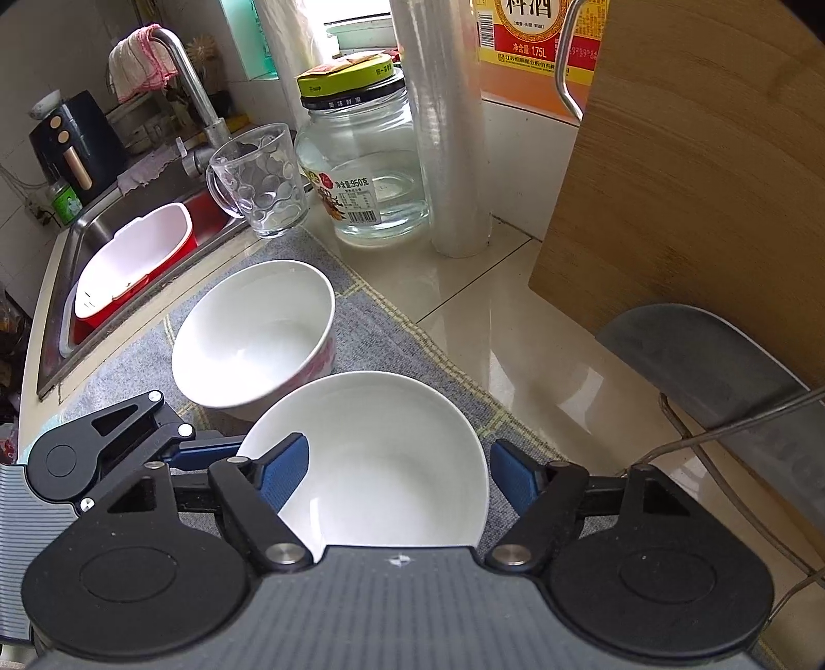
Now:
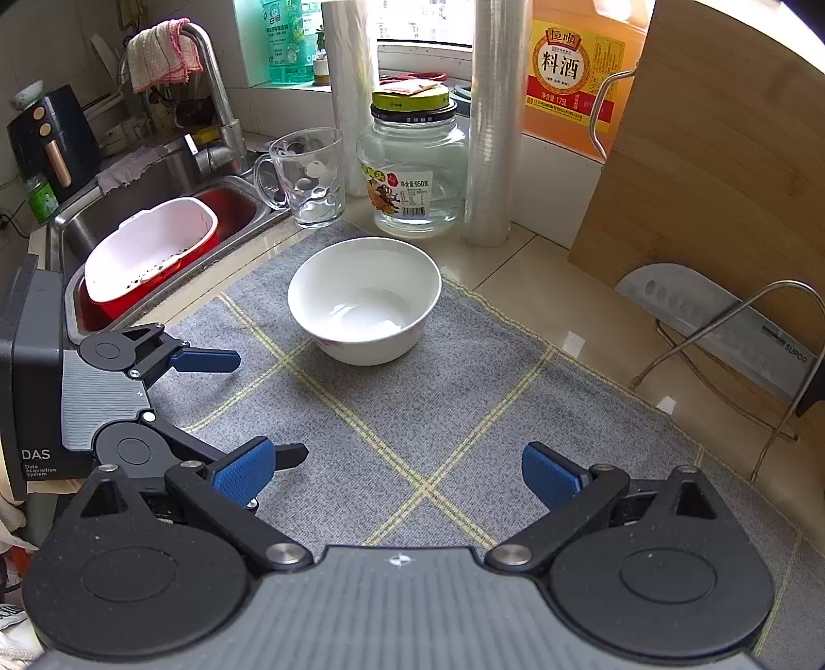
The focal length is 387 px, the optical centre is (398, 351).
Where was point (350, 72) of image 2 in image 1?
[292, 59]
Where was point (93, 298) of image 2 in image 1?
[77, 313]
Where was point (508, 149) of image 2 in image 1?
[460, 126]
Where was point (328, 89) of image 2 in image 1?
hidden
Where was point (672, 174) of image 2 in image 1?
[690, 140]
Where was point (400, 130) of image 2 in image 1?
[327, 118]
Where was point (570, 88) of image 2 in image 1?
[546, 31]
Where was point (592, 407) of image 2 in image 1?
hidden
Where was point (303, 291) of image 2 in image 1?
[200, 329]
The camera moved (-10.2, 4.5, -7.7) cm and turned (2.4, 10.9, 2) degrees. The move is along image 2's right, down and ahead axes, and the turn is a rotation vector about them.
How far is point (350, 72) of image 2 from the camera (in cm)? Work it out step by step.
In image 1: (292, 59)
Lens distortion: too large to triangulate
Estimated depth ≈ 32.7 cm
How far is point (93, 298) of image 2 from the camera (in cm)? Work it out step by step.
In image 1: (77, 313)
Lens distortion: too large to triangulate
Estimated depth ≈ 35.8 cm
